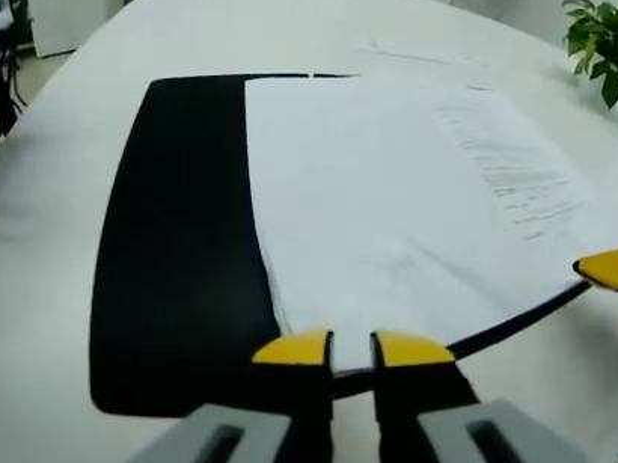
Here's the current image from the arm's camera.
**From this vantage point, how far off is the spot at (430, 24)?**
Around 58.2 cm.

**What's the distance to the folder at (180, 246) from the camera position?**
Depth: 19.2 cm.

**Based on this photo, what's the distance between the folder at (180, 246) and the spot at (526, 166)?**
33.0 cm or so.

